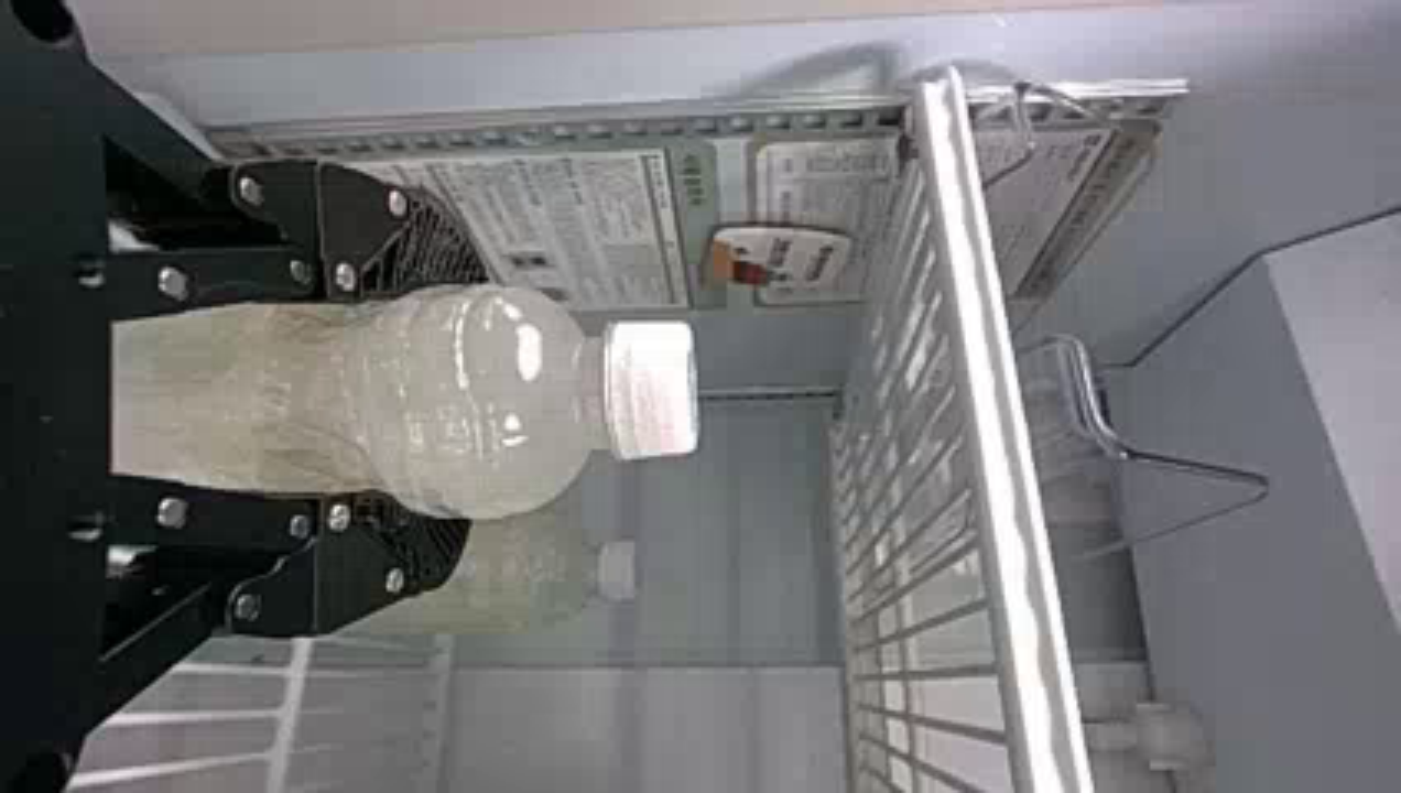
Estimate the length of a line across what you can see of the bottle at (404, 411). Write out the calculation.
Physical span: about 4.2 cm
Endpoints: (404, 299), (404, 503)
Span in pixels = 503 - 299 = 204 px
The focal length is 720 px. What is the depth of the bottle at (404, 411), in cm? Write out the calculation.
Distance = focal length * physical span / span in pixels = 720 * 4.2 / 204 = 14.8 cm
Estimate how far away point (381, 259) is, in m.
0.151
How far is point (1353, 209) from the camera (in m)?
0.334
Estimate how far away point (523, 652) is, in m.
0.503
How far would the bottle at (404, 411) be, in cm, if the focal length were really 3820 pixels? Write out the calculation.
Distance = focal length * physical span / span in pixels = 3820 * 4.2 / 204 = 78.6 cm
